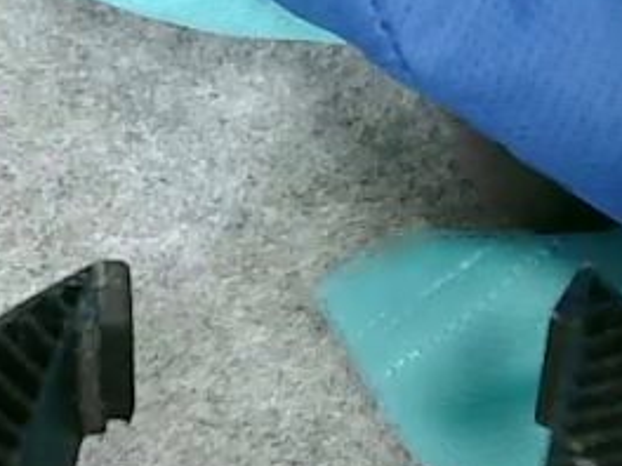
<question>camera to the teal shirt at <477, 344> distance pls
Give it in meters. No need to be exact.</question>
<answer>It's 0.15 m away.</answer>
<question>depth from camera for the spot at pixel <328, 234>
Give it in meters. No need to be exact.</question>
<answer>The camera is 0.18 m from the spot at pixel <328, 234>.</answer>
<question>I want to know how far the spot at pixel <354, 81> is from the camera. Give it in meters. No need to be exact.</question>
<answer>Roughly 0.17 m from the viewpoint.</answer>
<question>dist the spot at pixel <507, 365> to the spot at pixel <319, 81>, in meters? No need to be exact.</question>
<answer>Best guess: 0.05 m.</answer>
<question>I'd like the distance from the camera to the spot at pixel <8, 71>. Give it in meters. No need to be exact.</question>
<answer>Roughly 0.16 m.</answer>
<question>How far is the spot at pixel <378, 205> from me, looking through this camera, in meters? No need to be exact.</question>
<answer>The camera is 0.18 m from the spot at pixel <378, 205>.</answer>
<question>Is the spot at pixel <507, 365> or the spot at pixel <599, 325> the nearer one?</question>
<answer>I'd say the spot at pixel <599, 325>.</answer>
